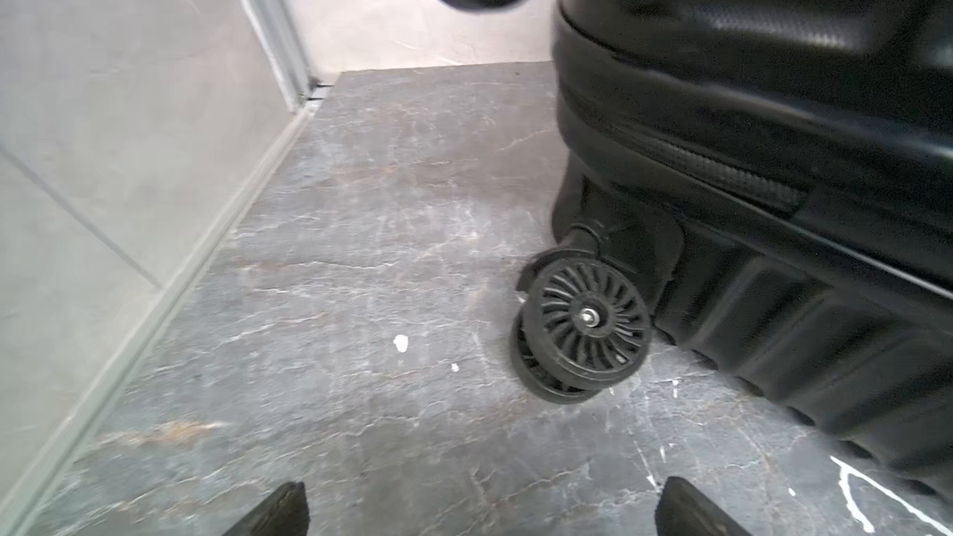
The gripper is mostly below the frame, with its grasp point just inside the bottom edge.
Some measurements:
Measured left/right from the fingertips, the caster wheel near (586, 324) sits 4.0 centimeters right.
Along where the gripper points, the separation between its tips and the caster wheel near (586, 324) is 5.8 centimeters.
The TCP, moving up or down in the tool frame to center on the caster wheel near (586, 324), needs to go 2.0 centimeters up.
